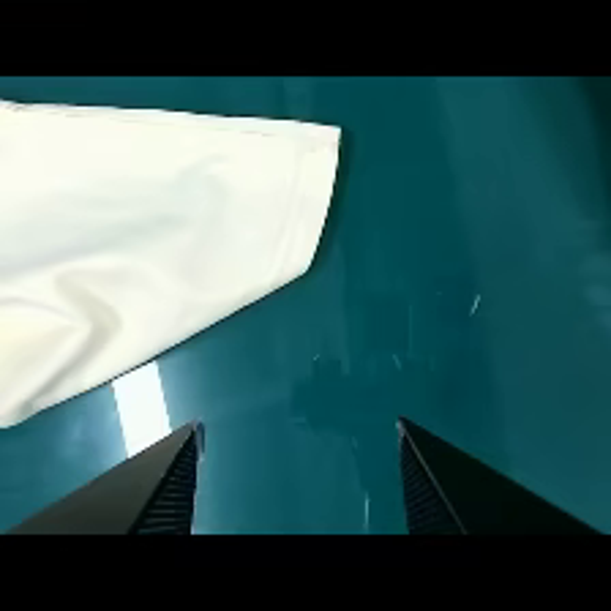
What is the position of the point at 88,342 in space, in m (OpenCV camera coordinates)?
(-0.086, 0.001, 0.304)

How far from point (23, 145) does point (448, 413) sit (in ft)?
0.834

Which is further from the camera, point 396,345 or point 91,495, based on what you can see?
point 396,345

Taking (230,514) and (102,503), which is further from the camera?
(230,514)

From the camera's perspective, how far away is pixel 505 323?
0.296 metres

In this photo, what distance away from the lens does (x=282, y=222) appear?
0.303m

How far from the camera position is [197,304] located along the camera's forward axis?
0.989 ft

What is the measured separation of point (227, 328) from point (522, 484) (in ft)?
0.524

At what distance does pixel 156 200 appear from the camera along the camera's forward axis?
0.312 m

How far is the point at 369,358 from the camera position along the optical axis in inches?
12.02

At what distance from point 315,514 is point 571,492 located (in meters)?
0.120

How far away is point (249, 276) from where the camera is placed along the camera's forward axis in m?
0.302

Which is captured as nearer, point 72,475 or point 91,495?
point 91,495

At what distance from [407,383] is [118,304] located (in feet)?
0.477

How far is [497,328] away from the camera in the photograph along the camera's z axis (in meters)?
0.297

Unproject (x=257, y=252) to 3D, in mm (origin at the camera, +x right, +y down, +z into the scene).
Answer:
(-4, -42, 303)

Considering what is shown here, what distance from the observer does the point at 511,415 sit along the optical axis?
11.67 inches

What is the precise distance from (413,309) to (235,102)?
0.446 feet

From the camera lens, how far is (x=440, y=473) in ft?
0.427

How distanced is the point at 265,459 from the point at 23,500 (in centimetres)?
13.2

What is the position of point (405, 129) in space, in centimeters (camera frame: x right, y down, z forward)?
(6.7, -10.2, 30.2)
